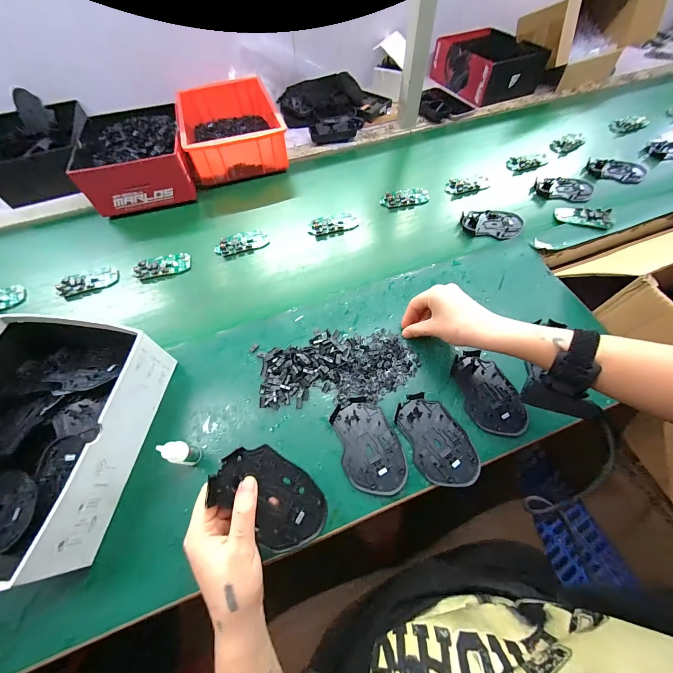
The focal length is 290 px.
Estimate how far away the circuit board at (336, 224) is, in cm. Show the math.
Edges: (308, 232), (357, 219)
Real size ~ 9.9 cm
Size in the image = sqrt((357 - 308)**2 + (232 - 219)**2) = 51 px
Depth = focal length * real size / size in the image = 290 * 9.9 / 51 = 56.3 cm
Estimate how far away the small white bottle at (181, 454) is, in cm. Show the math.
Edges: (155, 449), (202, 454)
Real size ~ 5.3 cm
Size in the image = sqrt((202 - 155)**2 + (454 - 449)**2) = 47 px
Depth = focal length * real size / size in the image = 290 * 5.3 / 47 = 32.7 cm
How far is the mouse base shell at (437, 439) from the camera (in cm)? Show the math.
Edges: (413, 394), (460, 487)
Real size ~ 12.9 cm
Size in the image = sqrt((460 - 413)**2 + (487 - 394)**2) = 104 px
Depth = focal length * real size / size in the image = 290 * 12.9 / 104 = 36.0 cm
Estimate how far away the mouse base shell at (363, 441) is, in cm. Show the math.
Edges: (353, 398), (384, 496)
Real size ~ 12.6 cm
Size in the image = sqrt((384 - 353)**2 + (496 - 398)**2) = 103 px
Depth = focal length * real size / size in the image = 290 * 12.6 / 103 = 35.5 cm
